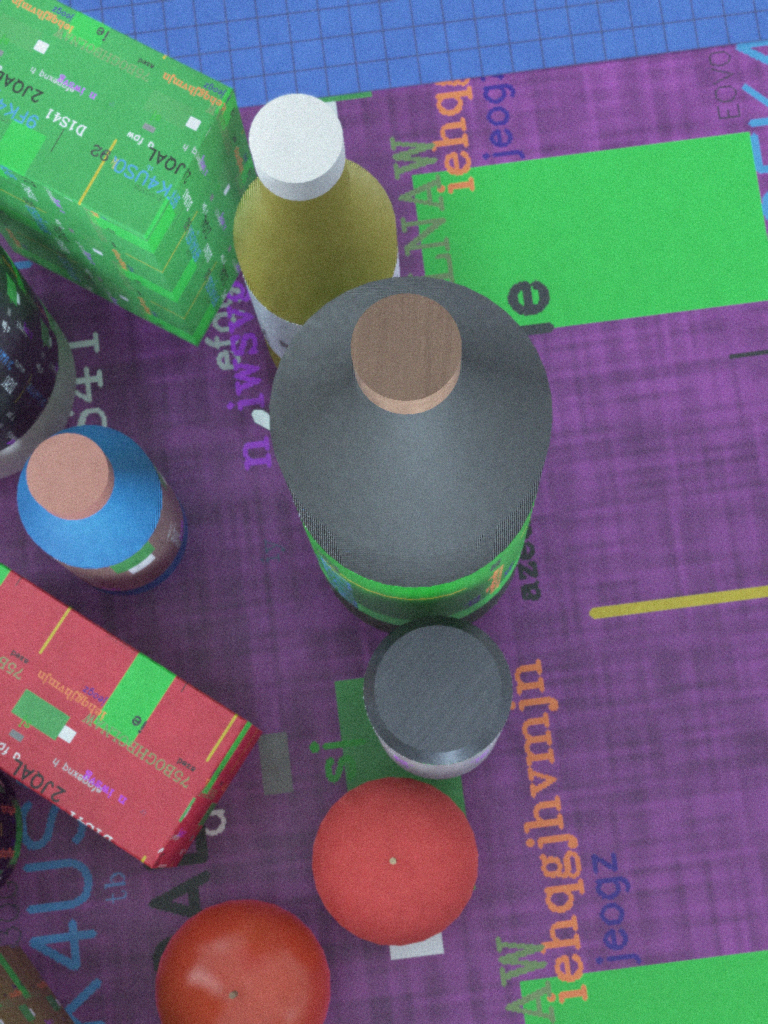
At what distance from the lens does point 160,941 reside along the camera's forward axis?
80.2 centimetres

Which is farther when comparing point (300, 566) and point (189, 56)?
point (189, 56)

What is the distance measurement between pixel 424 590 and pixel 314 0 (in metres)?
1.080

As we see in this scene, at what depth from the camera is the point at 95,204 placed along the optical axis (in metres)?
0.701

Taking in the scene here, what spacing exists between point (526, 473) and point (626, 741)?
9.95 inches

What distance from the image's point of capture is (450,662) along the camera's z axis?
685 millimetres

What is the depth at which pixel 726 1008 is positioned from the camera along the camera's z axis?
2.595 feet

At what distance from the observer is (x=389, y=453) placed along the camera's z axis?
1.825 feet

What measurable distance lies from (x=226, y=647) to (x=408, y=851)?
5.15 inches

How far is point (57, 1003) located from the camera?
0.793 metres

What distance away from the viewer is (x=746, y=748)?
0.809m

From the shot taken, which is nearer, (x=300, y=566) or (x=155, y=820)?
(x=155, y=820)

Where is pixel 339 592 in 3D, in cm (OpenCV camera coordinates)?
(-1.8, 3.2, 78.0)

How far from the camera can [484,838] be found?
0.806m

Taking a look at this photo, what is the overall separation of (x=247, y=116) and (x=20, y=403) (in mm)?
183

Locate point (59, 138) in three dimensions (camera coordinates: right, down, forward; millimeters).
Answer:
(-118, -136, 706)

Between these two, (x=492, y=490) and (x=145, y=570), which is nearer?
(x=492, y=490)

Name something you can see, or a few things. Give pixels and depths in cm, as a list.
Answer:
- bottle [308, 219]: 65.1 cm
